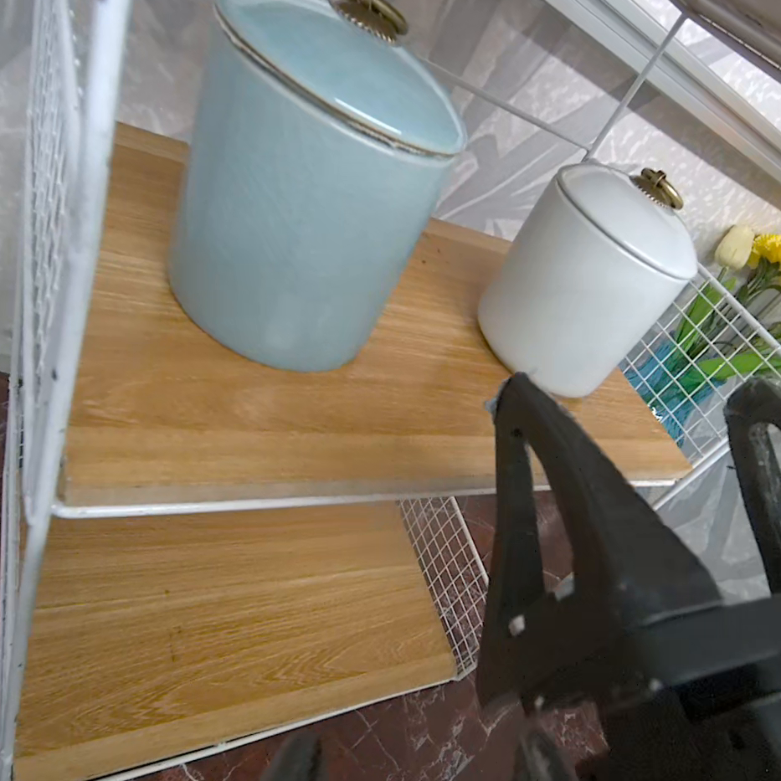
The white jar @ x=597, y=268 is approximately 7.0 centimeters in width.
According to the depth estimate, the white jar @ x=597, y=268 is 23.3 centimeters from the camera.
